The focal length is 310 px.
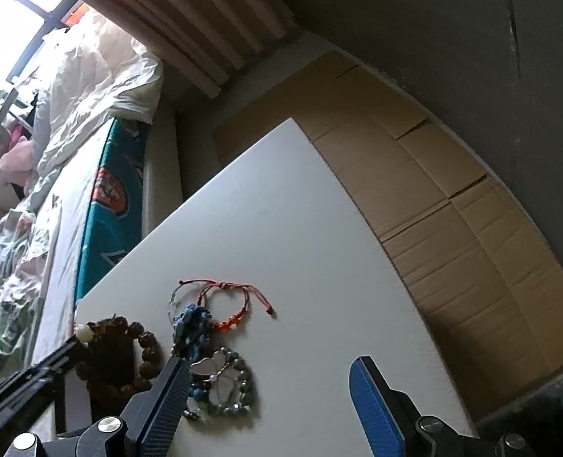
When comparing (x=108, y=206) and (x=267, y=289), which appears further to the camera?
(x=108, y=206)

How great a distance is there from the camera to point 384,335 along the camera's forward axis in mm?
177

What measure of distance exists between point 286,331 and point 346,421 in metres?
0.080

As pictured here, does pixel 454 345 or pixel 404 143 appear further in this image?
pixel 404 143

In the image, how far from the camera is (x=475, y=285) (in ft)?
1.752

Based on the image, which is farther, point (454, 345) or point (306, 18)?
point (306, 18)

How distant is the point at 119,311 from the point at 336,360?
294mm

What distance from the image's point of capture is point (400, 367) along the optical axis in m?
0.161

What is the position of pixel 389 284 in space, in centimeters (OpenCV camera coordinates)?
(7.0, 3.4, 19.1)

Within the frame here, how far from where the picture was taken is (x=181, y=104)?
1550mm

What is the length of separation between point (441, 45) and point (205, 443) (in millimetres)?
761

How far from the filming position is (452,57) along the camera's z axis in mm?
500

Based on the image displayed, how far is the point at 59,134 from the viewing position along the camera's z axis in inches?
45.48

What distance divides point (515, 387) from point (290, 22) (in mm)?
1766

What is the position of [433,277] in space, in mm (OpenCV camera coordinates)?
(320, 91, 593)

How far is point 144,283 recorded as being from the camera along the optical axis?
0.344 metres

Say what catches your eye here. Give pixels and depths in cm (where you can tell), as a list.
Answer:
- white table (298, 260): 24.1 cm
- grey bracelet (233, 382)
- brown bracelet (142, 346)

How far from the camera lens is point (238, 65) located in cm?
146.2
